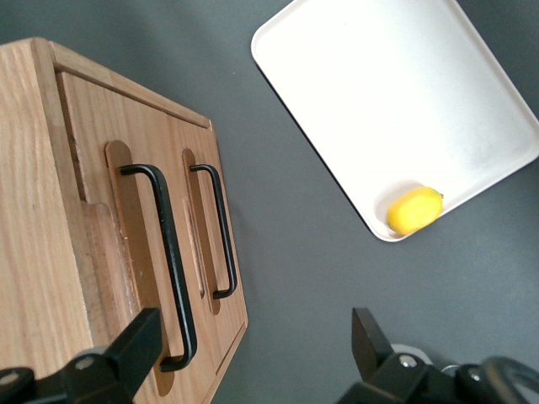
[INFO] the yellow fruit end-to-end length: 82 mm
[INFO] the yellow fruit camera depth: 438 mm
[INFO] camera-to-black handle at (171, 364) distance: 258 mm
[INFO] the yellow fruit physical width: 50 mm
[INFO] d(the yellow fruit at (418, 208), the black handle at (171, 364)): 352 mm
